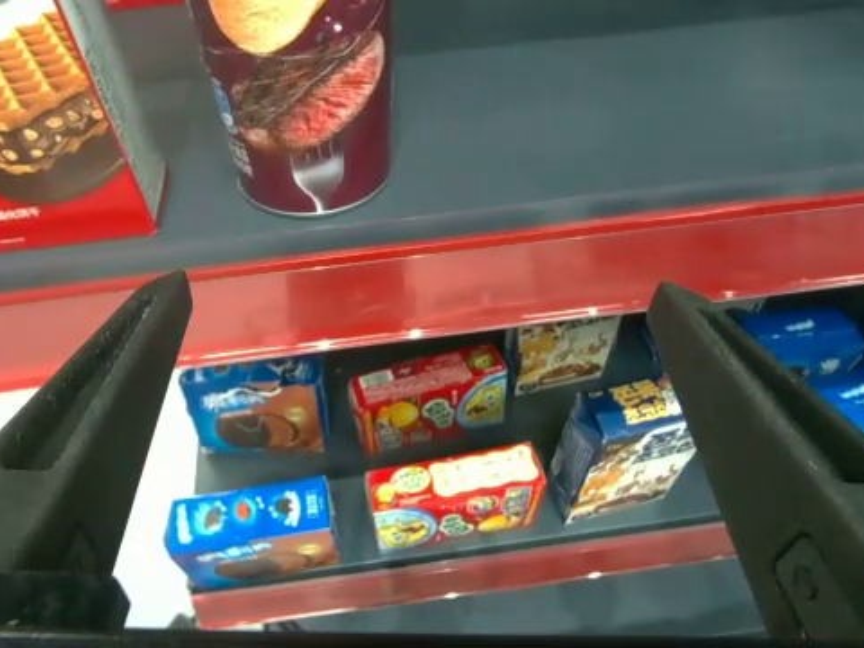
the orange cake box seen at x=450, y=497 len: 132 mm
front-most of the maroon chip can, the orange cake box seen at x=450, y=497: The maroon chip can
